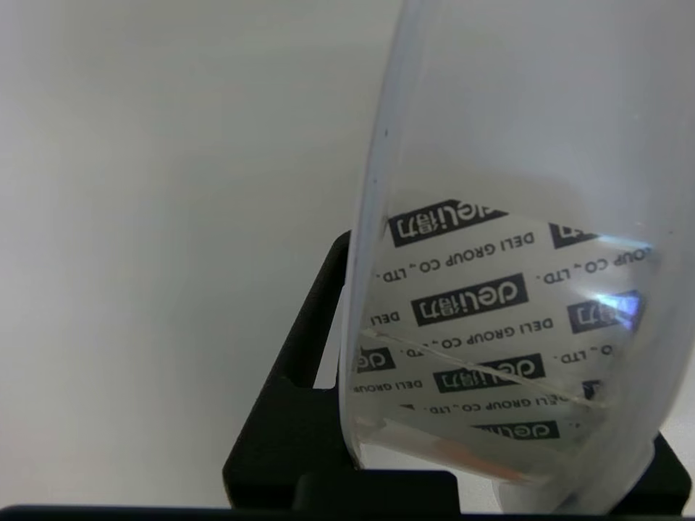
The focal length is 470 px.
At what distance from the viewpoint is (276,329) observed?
0.172 meters

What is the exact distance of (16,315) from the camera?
0.184 m

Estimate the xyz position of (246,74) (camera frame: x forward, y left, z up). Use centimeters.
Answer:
(16.1, 3.3, 6.3)

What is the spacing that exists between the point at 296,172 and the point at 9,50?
10.8 cm

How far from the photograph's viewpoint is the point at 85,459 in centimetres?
18.8

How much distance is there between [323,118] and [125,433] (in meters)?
0.139

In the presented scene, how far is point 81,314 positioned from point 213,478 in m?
0.079

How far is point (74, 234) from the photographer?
0.177 metres

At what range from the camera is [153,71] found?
165 millimetres

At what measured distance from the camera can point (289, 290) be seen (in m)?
0.169

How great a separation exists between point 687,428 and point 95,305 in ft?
0.705

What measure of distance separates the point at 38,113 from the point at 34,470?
5.34 inches

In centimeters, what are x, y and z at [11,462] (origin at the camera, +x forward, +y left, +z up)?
(19.3, 13.0, -7.9)

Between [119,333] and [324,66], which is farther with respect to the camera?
[119,333]

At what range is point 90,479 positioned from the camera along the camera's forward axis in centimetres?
18.9

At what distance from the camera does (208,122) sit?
6.49 inches

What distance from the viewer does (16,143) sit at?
0.175 m

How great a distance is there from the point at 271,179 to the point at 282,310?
46 mm

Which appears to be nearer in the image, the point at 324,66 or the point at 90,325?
the point at 324,66

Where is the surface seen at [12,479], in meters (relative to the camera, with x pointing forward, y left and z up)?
(0.194, 0.130, -0.086)
